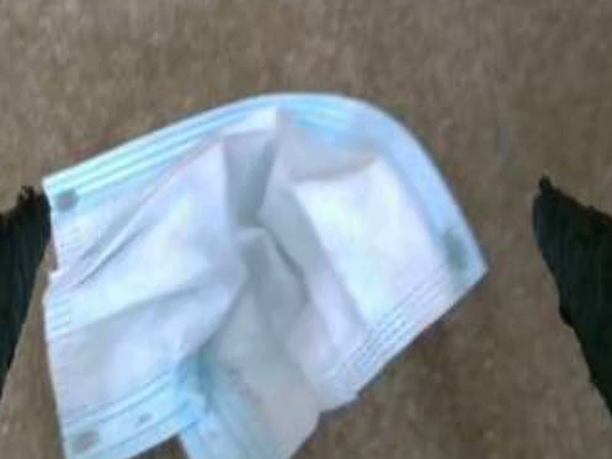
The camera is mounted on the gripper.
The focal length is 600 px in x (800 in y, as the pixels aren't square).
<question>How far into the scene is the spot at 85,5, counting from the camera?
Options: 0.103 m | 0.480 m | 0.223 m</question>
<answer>0.223 m</answer>
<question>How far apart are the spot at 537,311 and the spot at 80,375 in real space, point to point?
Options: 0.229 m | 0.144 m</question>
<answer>0.144 m</answer>
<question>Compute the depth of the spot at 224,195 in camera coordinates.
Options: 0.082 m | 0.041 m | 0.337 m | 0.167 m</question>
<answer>0.167 m</answer>
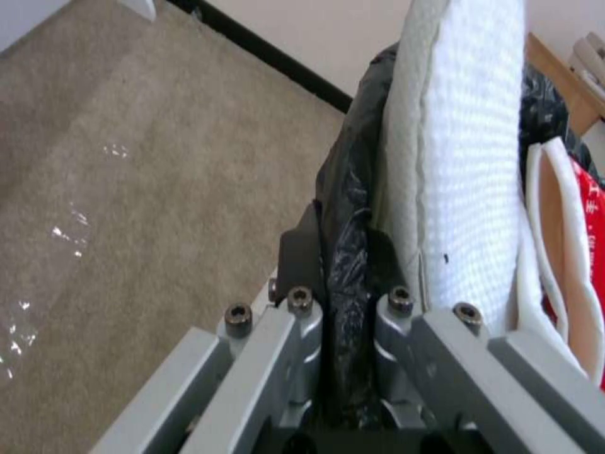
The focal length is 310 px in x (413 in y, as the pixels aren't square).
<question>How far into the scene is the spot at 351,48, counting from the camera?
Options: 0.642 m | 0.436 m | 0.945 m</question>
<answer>0.945 m</answer>
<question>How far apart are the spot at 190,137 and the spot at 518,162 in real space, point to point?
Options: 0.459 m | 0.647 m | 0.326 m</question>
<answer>0.647 m</answer>
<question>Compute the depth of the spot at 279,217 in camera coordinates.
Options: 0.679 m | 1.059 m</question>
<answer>0.679 m</answer>
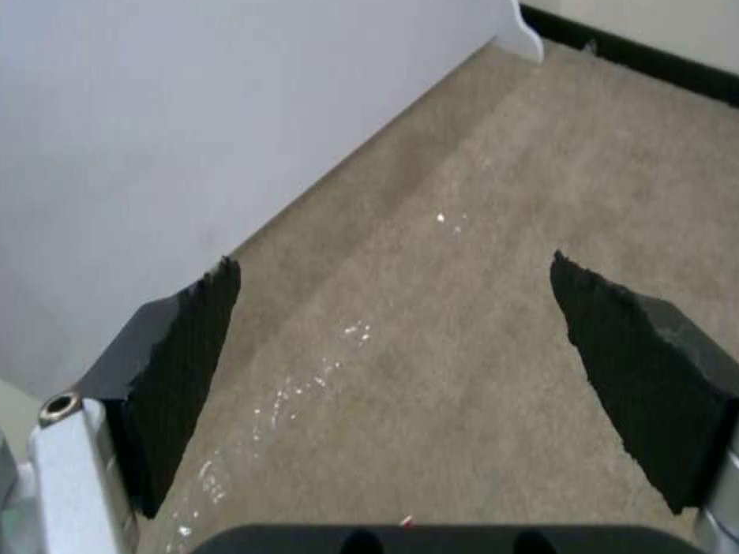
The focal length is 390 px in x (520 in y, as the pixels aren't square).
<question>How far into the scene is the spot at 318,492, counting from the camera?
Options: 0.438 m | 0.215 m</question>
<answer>0.438 m</answer>
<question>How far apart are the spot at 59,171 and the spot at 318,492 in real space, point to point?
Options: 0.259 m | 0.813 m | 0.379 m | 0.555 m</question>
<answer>0.379 m</answer>
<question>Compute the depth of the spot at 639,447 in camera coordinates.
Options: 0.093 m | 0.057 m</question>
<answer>0.093 m</answer>
